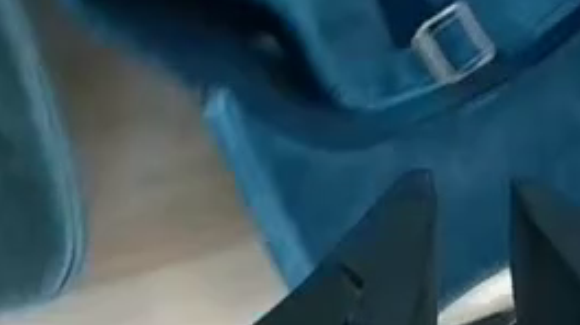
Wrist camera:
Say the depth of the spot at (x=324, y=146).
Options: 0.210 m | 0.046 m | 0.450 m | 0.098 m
0.210 m
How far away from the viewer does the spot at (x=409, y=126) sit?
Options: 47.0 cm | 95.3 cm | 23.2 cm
23.2 cm
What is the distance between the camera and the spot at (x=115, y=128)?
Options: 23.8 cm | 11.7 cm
23.8 cm
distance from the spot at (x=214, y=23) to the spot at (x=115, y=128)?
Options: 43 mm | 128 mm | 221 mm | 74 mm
74 mm
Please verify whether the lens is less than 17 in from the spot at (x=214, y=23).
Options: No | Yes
Yes
